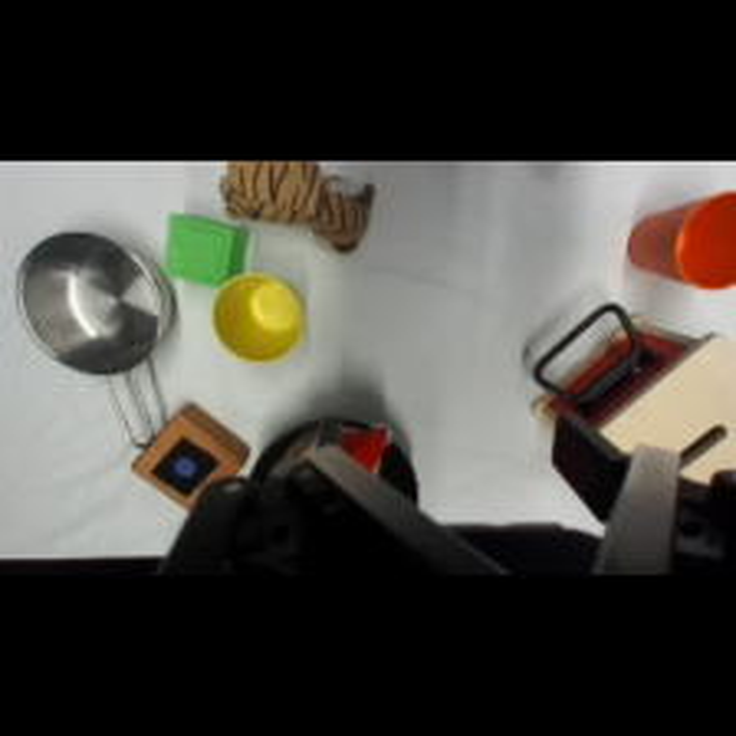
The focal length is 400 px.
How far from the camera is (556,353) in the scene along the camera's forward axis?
39.8cm

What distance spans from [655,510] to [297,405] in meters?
0.400

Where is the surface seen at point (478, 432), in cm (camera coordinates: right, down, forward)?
(12.9, 7.0, 47.1)

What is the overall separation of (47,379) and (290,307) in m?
0.287

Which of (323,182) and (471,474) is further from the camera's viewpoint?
(471,474)

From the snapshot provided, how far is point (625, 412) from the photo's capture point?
1.146 ft

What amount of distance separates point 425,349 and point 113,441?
1.240ft

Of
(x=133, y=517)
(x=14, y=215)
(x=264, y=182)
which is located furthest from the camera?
(x=133, y=517)

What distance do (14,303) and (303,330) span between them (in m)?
0.305

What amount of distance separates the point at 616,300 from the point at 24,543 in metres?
0.765

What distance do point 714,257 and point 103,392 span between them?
0.639 m

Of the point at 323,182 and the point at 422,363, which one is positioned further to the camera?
the point at 422,363

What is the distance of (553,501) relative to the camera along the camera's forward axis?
497 mm

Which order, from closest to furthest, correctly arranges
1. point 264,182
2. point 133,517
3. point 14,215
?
point 264,182
point 14,215
point 133,517

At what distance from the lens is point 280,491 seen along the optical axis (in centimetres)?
10.5

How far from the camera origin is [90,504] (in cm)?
48.7

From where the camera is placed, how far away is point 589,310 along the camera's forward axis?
43.4 cm

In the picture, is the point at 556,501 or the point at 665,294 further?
the point at 556,501

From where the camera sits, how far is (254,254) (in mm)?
411

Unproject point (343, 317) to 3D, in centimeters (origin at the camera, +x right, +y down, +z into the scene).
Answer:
(-2.8, -6.1, 43.1)

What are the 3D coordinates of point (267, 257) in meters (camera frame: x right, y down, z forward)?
(-0.105, -0.120, 0.412)

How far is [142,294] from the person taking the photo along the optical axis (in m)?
0.414

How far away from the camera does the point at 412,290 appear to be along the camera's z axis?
1.394ft
